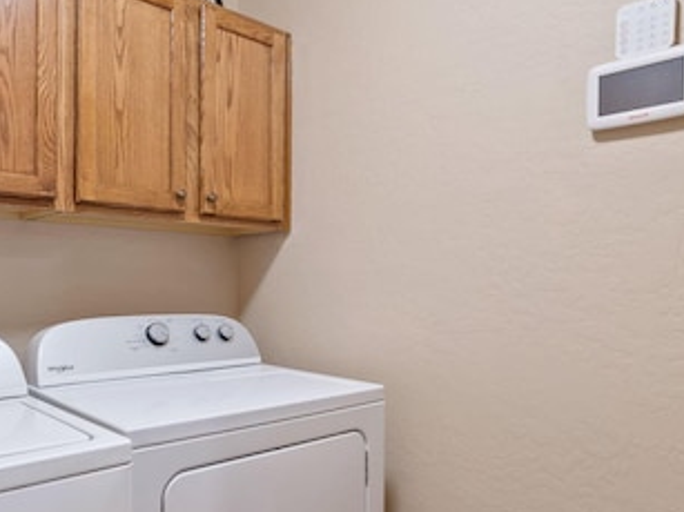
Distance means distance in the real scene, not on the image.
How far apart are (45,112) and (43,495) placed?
3.32ft

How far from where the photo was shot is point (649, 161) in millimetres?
1354

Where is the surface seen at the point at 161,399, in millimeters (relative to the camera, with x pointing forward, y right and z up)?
(1347, -460, -364)

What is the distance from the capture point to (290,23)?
2158 millimetres

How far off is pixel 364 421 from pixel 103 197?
3.21ft

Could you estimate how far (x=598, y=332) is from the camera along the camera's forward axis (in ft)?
4.63

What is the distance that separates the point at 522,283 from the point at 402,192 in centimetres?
48

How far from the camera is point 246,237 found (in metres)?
2.32

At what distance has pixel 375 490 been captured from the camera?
1.56 m

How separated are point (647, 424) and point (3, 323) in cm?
180

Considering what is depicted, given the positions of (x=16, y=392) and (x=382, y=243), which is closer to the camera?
(x=16, y=392)

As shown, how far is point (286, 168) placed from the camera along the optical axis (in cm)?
211

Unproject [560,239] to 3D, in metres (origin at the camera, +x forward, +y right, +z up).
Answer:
(1.48, 0.53, 0.04)

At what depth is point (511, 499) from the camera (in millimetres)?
1525

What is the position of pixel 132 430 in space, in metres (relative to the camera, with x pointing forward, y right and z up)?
(1.03, -0.41, -0.34)

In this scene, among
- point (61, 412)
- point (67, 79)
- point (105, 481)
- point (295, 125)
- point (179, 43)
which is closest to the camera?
point (105, 481)

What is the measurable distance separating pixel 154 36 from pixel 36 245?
0.78 metres

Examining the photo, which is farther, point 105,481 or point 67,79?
point 67,79

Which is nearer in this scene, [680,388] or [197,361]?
[680,388]

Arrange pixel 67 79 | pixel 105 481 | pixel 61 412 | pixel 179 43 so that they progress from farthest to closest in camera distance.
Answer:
pixel 179 43
pixel 67 79
pixel 61 412
pixel 105 481

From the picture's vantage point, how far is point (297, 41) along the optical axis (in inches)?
83.7

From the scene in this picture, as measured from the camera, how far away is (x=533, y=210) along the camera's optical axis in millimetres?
1530

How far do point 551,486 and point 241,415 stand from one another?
0.82 m
